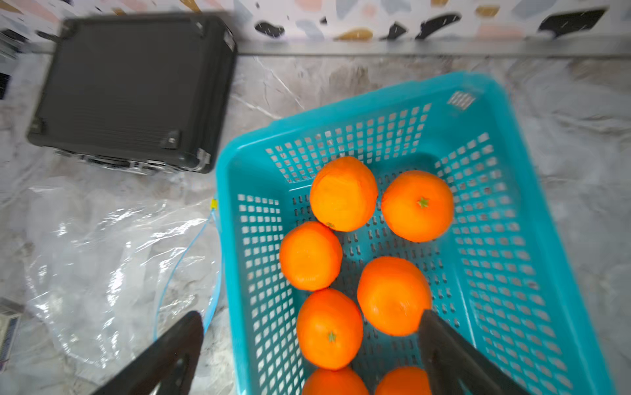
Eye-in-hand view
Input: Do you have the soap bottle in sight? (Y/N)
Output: N.
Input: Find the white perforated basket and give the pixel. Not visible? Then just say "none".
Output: none
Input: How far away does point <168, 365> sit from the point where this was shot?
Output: 0.074 m.
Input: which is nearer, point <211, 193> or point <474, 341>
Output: Point <474, 341>.
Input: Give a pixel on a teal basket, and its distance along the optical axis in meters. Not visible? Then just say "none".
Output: <229, 274>, 0.202 m
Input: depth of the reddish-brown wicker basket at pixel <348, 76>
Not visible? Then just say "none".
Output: none
